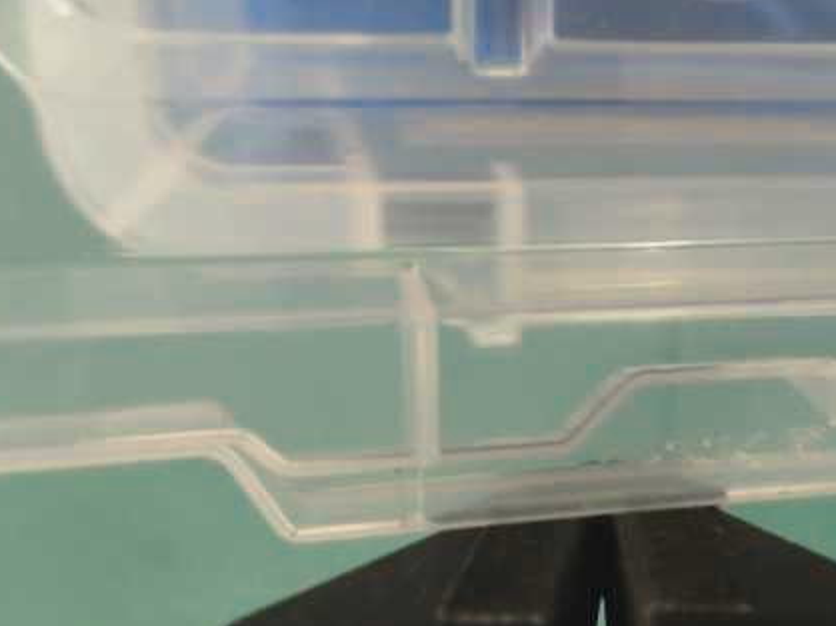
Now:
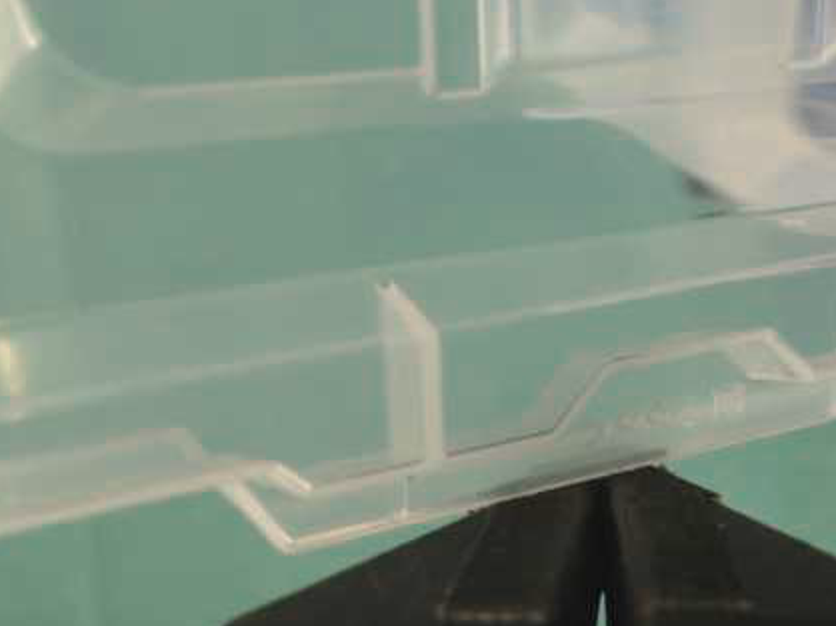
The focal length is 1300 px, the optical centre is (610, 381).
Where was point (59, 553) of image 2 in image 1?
out of view
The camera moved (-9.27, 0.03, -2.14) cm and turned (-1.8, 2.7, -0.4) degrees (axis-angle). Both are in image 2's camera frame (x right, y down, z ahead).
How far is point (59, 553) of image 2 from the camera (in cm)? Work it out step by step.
Match in image 1: out of view, so can't triangulate
Depth ≈ 35.3 cm
